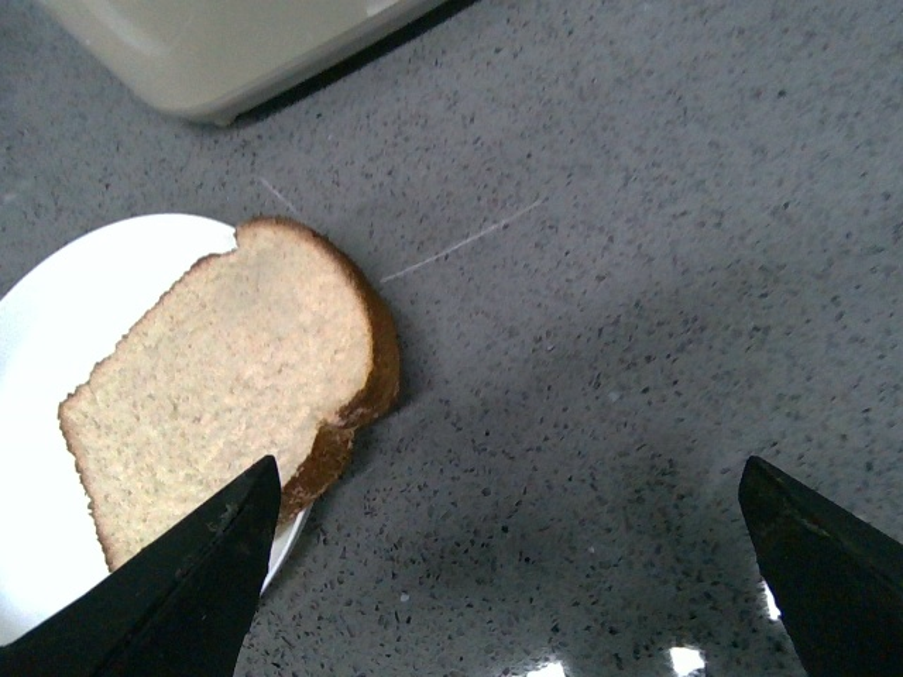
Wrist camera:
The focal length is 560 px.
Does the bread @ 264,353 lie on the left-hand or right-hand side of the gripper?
left

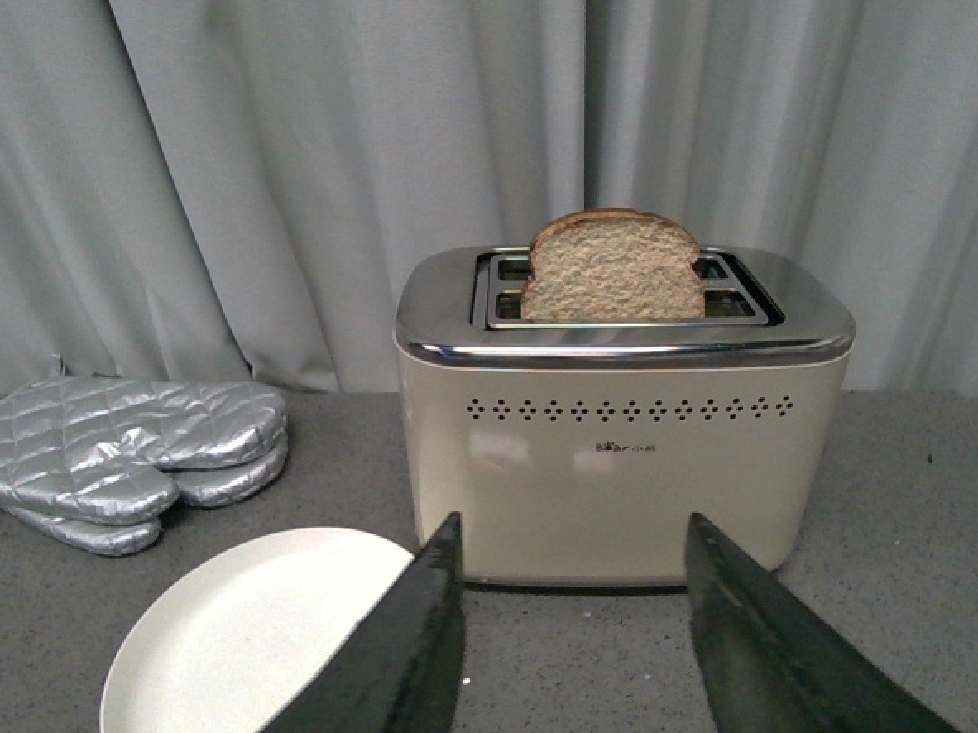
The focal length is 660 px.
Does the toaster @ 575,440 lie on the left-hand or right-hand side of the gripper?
right

